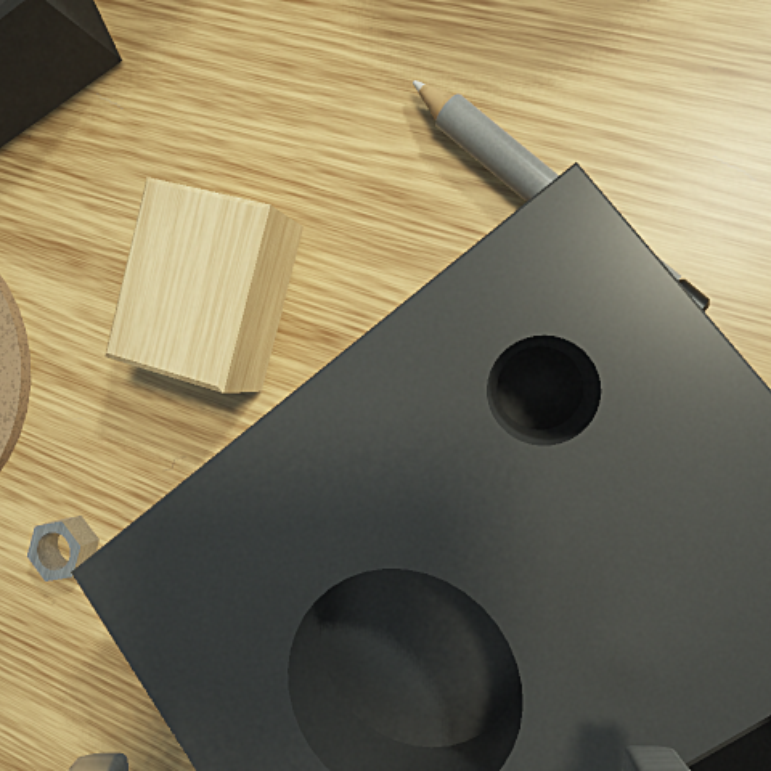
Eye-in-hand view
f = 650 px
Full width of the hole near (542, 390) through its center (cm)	1.8
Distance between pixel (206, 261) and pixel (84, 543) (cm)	9.1
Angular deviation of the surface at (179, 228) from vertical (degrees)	90
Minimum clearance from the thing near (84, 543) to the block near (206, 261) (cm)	5.2
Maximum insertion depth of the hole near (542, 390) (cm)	3.5
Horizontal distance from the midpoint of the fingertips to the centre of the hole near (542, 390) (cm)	5.6
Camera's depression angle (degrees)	77
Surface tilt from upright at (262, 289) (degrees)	0
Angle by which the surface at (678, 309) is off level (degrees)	0
